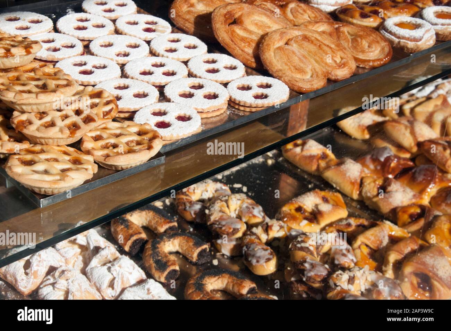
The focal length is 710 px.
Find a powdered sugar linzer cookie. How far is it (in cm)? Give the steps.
Location: (170, 120)
Opposite edges: (135, 114), (200, 125)
Size in pixels = √((200 − 135)² + (125 − 114)²) = 66 px
True size ≈ 7.8 cm
Depth = focal length × true size / size in pixels = 710 × 7.8 / 66 = 83.9 cm
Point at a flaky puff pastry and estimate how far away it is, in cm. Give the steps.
Location: (305, 58)
Opposite edges: (260, 49), (354, 68)
Size in pixels = √((354 − 260)² + (68 − 49)²) = 96 px
True size ≈ 13.3 cm
Depth = focal length × true size / size in pixels = 710 × 13.3 / 96 = 98.4 cm
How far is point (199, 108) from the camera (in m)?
0.878
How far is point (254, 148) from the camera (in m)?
0.889
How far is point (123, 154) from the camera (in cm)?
76.7
